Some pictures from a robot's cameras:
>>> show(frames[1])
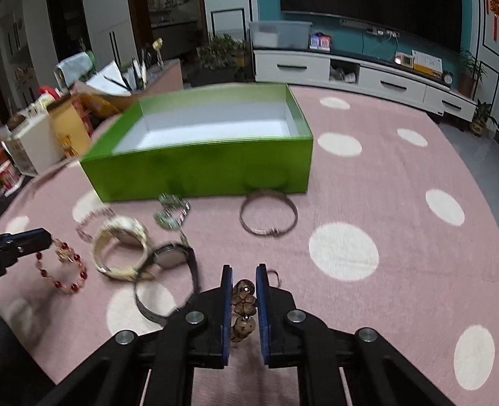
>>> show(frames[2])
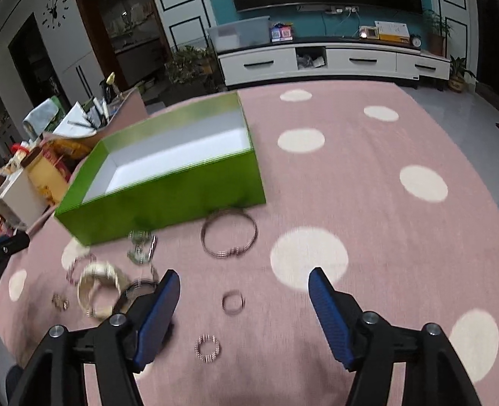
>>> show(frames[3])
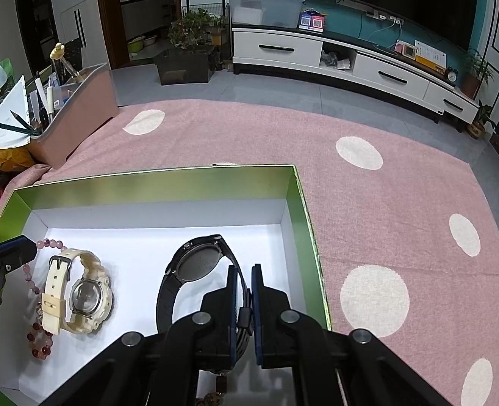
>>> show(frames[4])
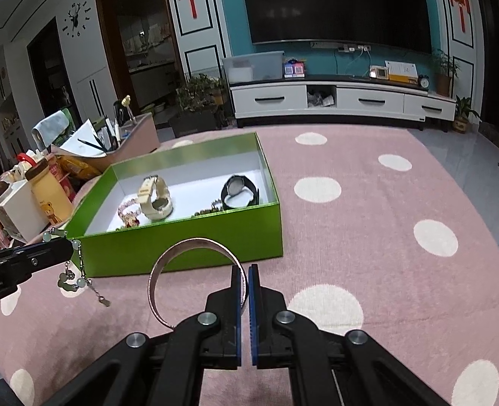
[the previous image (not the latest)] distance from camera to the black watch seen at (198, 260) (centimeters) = 13
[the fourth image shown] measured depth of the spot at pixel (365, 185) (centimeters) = 34
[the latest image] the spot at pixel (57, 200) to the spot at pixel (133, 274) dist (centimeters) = 30
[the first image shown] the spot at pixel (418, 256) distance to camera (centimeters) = 19
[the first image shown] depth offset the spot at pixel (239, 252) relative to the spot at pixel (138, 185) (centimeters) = -4
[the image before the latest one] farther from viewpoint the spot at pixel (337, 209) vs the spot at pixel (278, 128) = spot at pixel (278, 128)
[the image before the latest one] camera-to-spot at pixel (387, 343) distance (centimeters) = 14
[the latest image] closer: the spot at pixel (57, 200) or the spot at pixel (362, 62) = spot at pixel (57, 200)
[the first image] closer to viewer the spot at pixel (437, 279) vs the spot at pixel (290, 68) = spot at pixel (437, 279)
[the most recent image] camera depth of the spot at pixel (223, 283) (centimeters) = 24
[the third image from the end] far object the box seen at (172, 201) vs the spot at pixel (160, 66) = spot at pixel (160, 66)
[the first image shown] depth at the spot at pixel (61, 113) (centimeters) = 33
